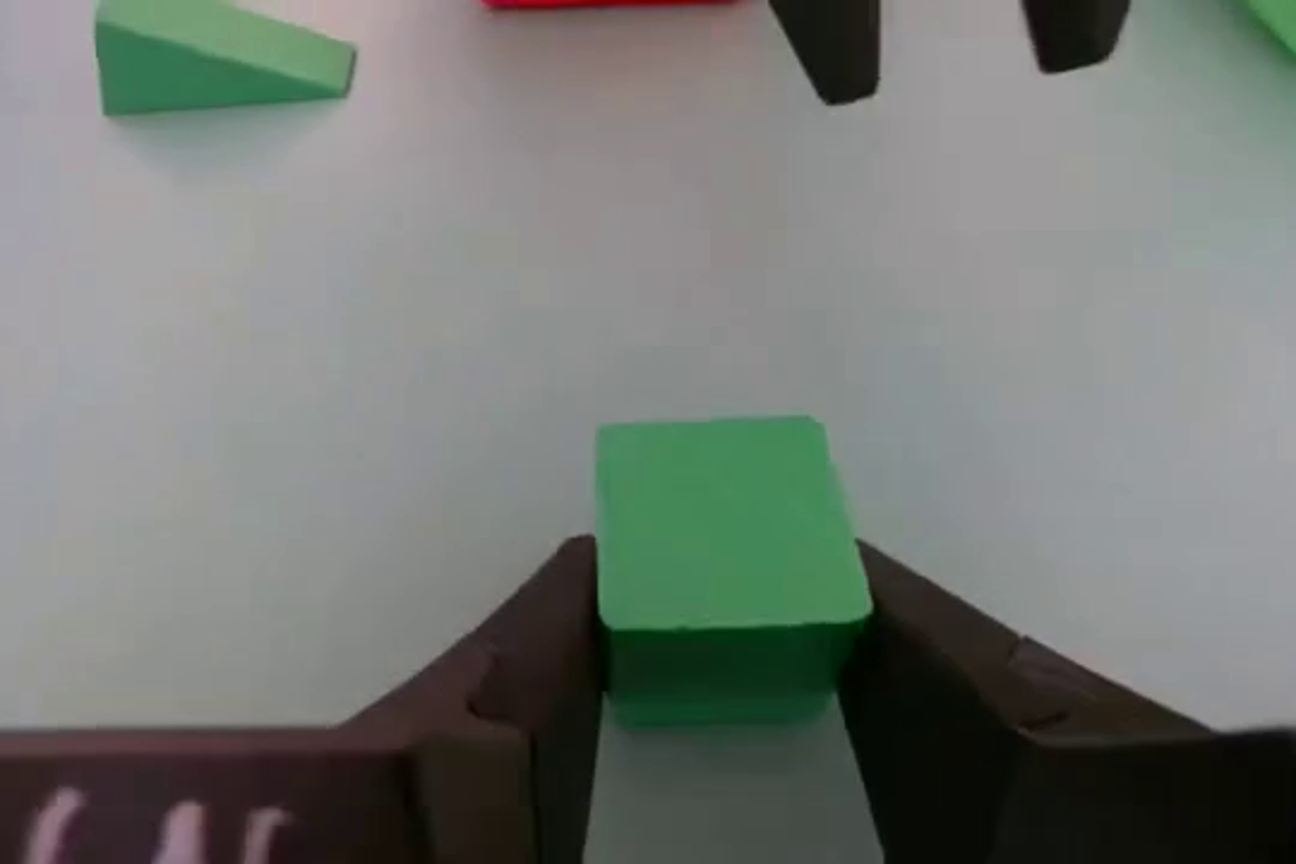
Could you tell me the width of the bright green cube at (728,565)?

Maybe 30 mm.

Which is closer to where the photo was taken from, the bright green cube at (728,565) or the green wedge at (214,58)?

The bright green cube is the nearer one.

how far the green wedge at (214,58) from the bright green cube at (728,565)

I'd say 194 mm.

